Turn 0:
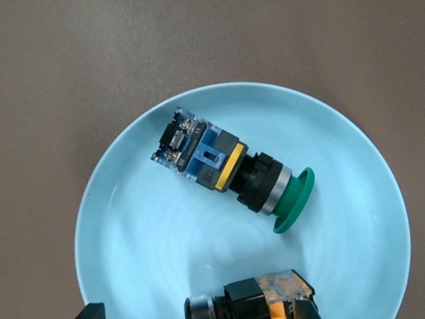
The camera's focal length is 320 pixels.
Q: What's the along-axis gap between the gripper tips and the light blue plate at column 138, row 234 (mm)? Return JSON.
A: {"result_mm": 31}
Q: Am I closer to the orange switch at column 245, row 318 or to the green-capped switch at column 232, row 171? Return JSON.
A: {"result": "orange switch"}
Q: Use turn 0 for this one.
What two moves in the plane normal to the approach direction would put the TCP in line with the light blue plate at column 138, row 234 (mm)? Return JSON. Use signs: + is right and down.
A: {"right_mm": -40, "down_mm": -31}
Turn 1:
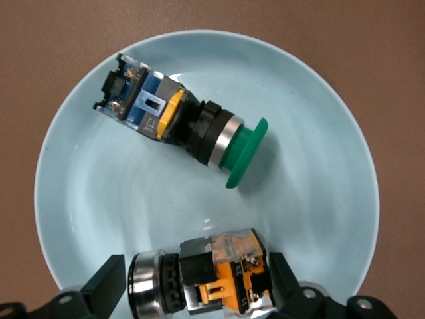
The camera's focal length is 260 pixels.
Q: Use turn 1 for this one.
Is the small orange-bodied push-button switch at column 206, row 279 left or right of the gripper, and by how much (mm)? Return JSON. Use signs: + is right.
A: {"right_mm": 7}
